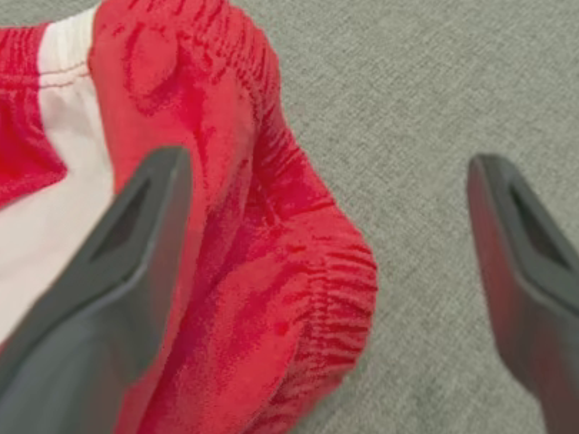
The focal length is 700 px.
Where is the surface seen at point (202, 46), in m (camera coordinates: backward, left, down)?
(-0.134, 0.017, -0.033)

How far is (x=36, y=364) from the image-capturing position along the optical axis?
6.9 cm

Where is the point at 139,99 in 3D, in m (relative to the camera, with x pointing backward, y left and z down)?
(-0.126, 0.027, -0.022)

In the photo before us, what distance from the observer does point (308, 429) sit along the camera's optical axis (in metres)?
0.149

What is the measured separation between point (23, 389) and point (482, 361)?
11.9cm

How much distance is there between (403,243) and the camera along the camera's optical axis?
0.583 ft

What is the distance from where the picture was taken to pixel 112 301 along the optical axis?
7.5 cm

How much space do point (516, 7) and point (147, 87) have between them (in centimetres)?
16.4

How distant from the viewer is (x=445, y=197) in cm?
18.8

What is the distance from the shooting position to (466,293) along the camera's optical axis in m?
0.172

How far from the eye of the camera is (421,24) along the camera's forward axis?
229mm

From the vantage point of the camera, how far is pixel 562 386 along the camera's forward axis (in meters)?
0.069

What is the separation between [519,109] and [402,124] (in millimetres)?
39

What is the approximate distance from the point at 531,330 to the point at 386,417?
83mm

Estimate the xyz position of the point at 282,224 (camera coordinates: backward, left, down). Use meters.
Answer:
(-0.144, 0.001, 0.001)

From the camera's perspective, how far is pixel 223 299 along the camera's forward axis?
128 millimetres

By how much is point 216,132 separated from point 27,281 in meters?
0.050
